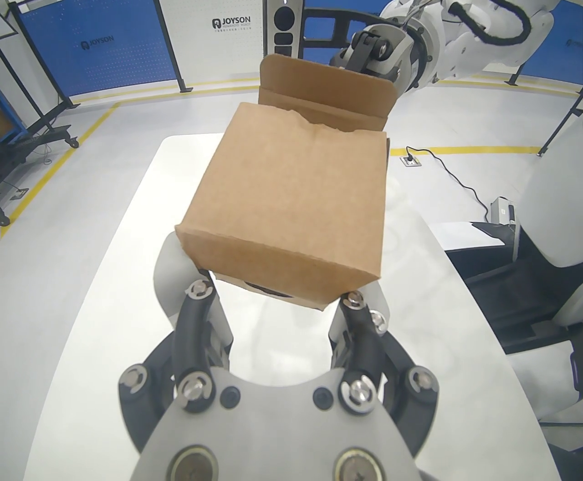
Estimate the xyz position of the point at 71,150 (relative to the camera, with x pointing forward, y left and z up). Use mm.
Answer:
(1913, 1945, 893)

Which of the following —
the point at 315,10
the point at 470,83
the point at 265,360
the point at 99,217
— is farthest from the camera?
the point at 470,83

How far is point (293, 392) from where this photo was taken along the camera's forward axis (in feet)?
0.203

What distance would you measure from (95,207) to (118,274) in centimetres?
144.5

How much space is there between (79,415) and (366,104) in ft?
1.333

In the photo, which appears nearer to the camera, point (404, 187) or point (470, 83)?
point (404, 187)

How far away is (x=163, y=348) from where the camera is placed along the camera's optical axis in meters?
0.084

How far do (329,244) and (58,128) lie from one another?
3.153 m

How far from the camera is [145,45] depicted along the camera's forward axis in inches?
89.08

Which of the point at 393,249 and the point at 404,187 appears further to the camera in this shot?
the point at 404,187

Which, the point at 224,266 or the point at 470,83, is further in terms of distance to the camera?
the point at 470,83

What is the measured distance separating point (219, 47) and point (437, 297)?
323.5 cm

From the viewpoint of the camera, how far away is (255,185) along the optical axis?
96mm

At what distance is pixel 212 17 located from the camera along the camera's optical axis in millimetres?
2135

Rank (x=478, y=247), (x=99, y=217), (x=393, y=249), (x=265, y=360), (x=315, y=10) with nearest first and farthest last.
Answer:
(x=315, y=10) < (x=265, y=360) < (x=393, y=249) < (x=478, y=247) < (x=99, y=217)

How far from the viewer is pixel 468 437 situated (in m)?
0.218

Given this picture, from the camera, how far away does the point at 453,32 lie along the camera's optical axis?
0.205 metres

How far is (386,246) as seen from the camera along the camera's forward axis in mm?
387

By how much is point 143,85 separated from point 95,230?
2.407 metres

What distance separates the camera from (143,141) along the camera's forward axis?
191.3cm

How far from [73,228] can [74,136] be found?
1533mm

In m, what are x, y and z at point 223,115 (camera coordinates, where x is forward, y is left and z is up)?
(2.157, 0.552, 1.306)

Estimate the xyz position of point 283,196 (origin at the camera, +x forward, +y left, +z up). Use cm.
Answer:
(9.5, -0.2, 2.1)
